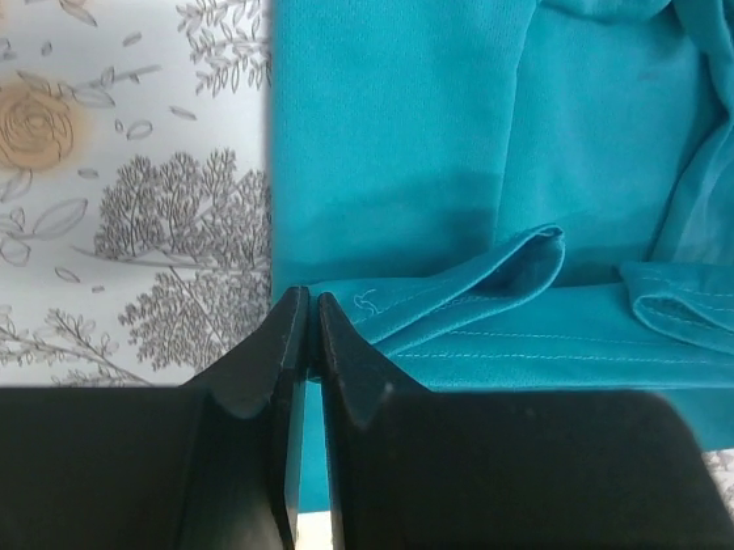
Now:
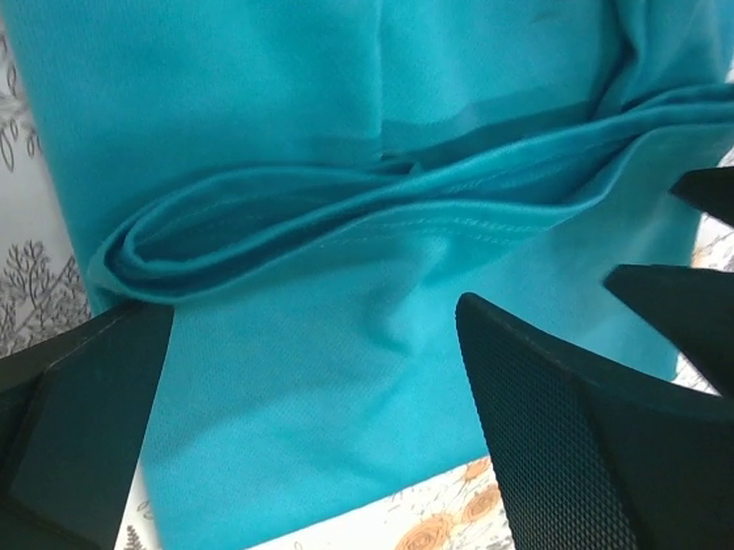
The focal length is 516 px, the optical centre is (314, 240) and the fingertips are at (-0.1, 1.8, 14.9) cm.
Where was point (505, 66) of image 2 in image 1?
[610, 114]
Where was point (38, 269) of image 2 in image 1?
[226, 174]
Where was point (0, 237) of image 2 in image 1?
[209, 140]
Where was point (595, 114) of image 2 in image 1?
[686, 170]
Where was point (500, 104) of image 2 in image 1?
[603, 153]
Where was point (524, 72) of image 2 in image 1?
[626, 122]
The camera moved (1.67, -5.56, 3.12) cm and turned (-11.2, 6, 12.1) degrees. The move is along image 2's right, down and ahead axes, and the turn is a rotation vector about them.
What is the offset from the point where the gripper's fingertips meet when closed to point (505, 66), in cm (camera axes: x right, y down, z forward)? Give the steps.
Match in image 1: (610, 114)
Lens distortion: small
Without the rotation = (610, 114) rotated by (11.2, -6, -12.1) degrees = (519, -47)
Disparity in y = -47 - 66 = -113 px
Pixels from centre = -47 - 240 = -287 px
Depth = (focal length · move down - pixels from centre · move ahead) / disparity = (516 · (-5.56) - (-287) · 3.12) / (-113) = (-2868.96 - (-895.44)) / (-113) = -1973.52 / (-113) = 17.5 cm
Right of the camera = (x - centre x) · depth / focal length = (505 - 314) · 17.5 / 516 = 6.5 cm
Down from the camera = (y - centre y) · depth / focal length = (66 - 240) · 17.5 / 516 = -5.9 cm
Offset = (right, down, depth) - fingertips = (6.5, -5.9, 17.5) - (-0.1, 1.8, 14.9) = (6.6, -7.7, 2.6) cm
Between the fingers? no
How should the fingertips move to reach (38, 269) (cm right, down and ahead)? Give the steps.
Match in image 1: (226, 174)
Lens distortion: small
Without the rotation = (226, 174) rotated by (11.2, -6, -12.1) degrees = (140, 93)
Disparity in y = 93 - 269 = -176 px
Pixels from centre = 93 - 240 = -147 px
Depth = (focal length · move down - pixels from centre · move ahead) / disparity = (516 · (-5.56) - (-147) · 3.12) / (-176) = (-2868.96 - (-458.64)) / (-176) = -2410.32 / (-176) = 13.7 cm
Right of the camera = (x - centre x) · depth / focal length = (38 - 314) · 13.7 / 516 = -7.3 cm
Down from the camera = (y - centre y) · depth / focal length = (269 - 240) · 13.7 / 516 = 0.8 cm
Offset = (right, down, depth) - fingertips = (-7.3, 0.8, 13.7) - (-0.1, 1.8, 14.9) = (-7.2, -1.0, -1.2) cm
Between the fingers? no
